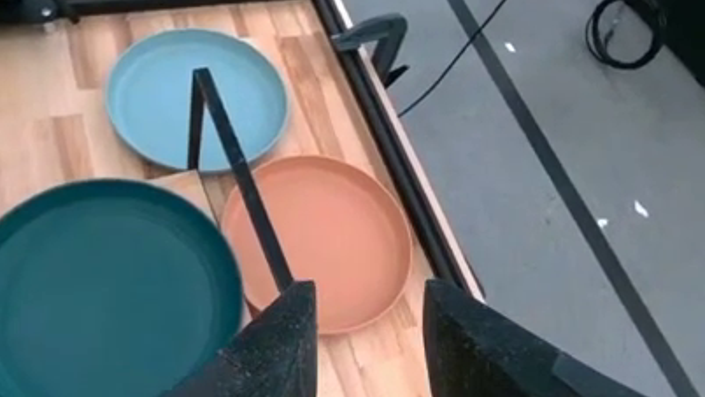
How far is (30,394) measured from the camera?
35.8cm

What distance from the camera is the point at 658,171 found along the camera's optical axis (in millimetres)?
1997

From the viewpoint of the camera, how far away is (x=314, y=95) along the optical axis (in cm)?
65.9

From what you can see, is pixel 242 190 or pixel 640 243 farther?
pixel 640 243

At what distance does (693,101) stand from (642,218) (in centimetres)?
68.3

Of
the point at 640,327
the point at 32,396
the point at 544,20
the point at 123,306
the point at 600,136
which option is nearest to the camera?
the point at 32,396

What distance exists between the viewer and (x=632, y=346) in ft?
5.316

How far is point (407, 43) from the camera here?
201.0 centimetres

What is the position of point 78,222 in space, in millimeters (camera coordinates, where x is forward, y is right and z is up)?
(413, -204, -18)

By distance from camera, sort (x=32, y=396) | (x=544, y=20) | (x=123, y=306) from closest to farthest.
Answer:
(x=32, y=396) < (x=123, y=306) < (x=544, y=20)

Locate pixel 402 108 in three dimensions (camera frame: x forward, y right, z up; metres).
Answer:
(1.839, 0.156, 0.288)

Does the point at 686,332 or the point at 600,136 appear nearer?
the point at 686,332

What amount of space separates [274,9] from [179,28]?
0.134 meters

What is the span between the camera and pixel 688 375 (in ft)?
5.328

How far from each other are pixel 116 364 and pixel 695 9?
245.5 cm

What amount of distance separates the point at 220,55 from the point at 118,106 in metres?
0.132

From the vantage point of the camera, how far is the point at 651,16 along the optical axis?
214.5cm

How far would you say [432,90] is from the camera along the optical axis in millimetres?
1916

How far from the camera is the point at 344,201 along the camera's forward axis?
1.962 ft

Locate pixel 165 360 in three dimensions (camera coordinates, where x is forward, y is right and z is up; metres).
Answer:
(0.394, -0.132, -0.114)

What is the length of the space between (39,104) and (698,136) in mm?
2247

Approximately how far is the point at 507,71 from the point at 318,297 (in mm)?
1722

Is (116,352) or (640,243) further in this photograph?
(640,243)
